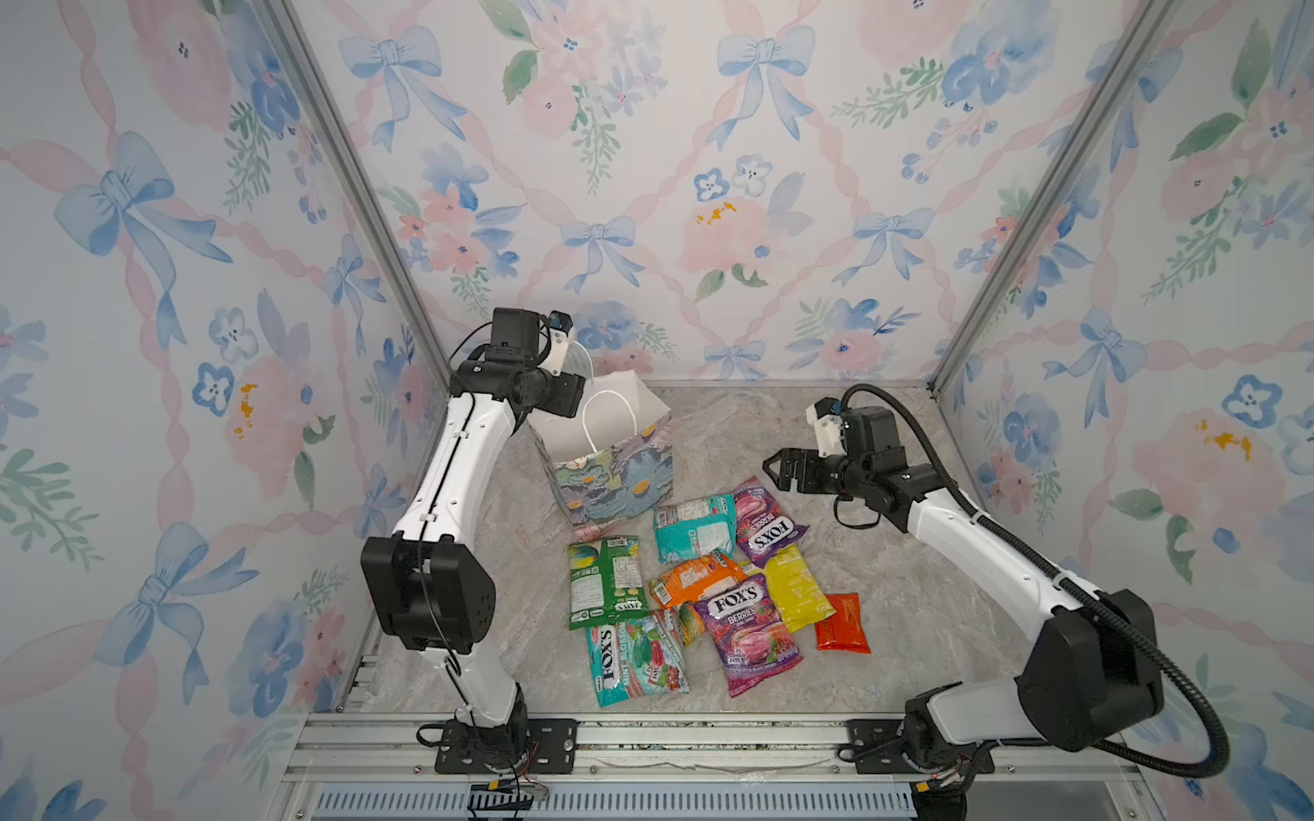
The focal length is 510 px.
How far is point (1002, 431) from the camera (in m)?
1.045
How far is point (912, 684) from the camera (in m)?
0.816
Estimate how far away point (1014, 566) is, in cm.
48.9
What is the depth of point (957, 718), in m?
0.611
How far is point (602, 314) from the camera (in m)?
1.120
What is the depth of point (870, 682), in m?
0.817
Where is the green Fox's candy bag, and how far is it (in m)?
(643, 656), 0.811 m
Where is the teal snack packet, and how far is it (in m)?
(694, 529), 0.946 m
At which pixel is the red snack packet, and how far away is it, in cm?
(844, 631), 85.8 cm
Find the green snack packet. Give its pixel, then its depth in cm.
(606, 579), 88.6 cm
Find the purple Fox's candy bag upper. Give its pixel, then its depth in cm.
(764, 529), 95.7 cm
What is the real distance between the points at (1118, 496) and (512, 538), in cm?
100.5
